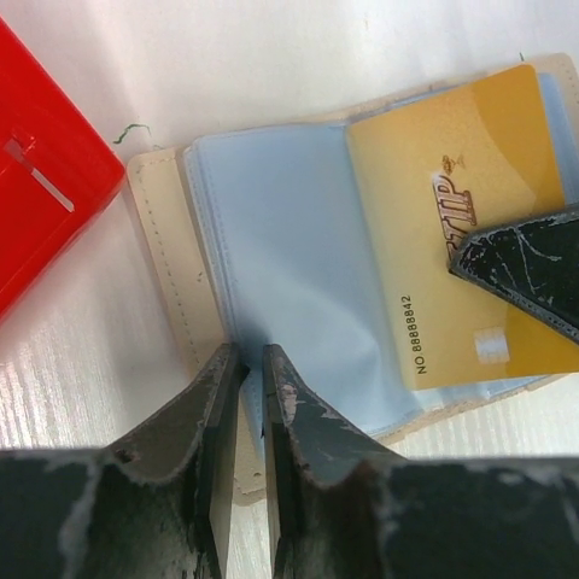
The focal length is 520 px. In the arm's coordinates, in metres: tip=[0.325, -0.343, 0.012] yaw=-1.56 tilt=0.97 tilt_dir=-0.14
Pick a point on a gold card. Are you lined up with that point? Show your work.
Gold card: at (454, 156)
Going straight down, the gripper lands at: (243, 355)
Offset right in the picture ≈ 0.062 m
Offset up in the picture ≈ 0.058 m
Picture right, in the arm's axes = (cos(yaw), sin(yaw)) = (cos(-1.56), sin(-1.56)) = (0.011, -1.000)
Picture up, in the arm's axes = (-sin(yaw), cos(yaw)) = (1.000, 0.011)
Move = offset right * picture right + offset up * picture up = 0.062 * (0.011, -1.000) + 0.058 * (1.000, 0.011) = (0.059, -0.061) m
New position = tip + move = (0.325, -0.343) + (0.059, -0.061) = (0.384, -0.404) m
Length of the move = sqrt(0.059^2 + (-0.061)^2) = 0.085 m
Lined up (within 0.02 m)? 0.085 >= 0.02, so no
